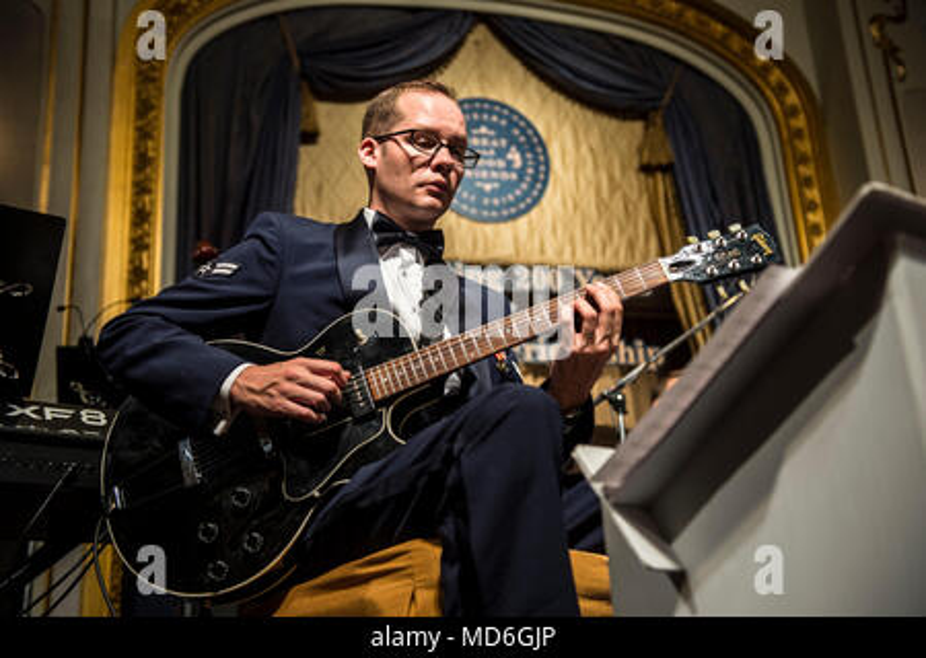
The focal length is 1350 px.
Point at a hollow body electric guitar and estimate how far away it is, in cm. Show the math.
Pixel: (293, 461)
Opposite edges: (114, 541), (756, 227)
Apparent size = sqrt((756 - 114)^2 + (541 - 227)^2) = 715 px
Physical size ≈ 97.4 cm
Depth = focal length * physical size / apparent size = 1350 * 97.4 / 715 = 183.9 cm
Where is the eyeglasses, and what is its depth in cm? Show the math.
Pixel: (433, 147)
Opposite edges: (373, 136), (478, 159)
Apparent size = sqrt((478 - 373)^2 + (159 - 136)^2) = 107 px
Physical size ≈ 17.1 cm
Depth = focal length * physical size / apparent size = 1350 * 17.1 / 107 = 215.7 cm
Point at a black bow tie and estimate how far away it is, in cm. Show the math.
Pixel: (408, 237)
Opposite edges: (373, 227), (443, 249)
Apparent size = sqrt((443 - 373)^2 + (249 - 227)^2) = 73 px
Physical size ≈ 11.4 cm
Depth = focal length * physical size / apparent size = 1350 * 11.4 / 73 = 210.8 cm
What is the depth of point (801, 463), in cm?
136.5
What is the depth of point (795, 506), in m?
1.37
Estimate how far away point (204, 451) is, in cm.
185.4
